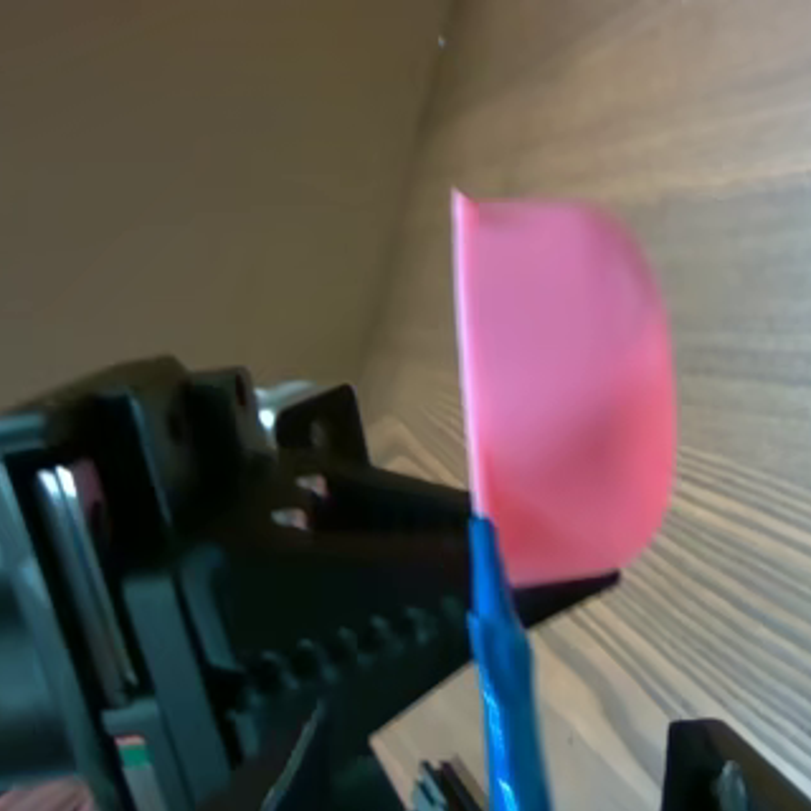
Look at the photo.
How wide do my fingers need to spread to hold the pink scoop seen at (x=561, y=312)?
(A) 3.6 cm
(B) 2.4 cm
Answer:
A
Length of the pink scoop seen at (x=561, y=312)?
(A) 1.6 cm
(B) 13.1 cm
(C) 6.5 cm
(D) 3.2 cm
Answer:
C
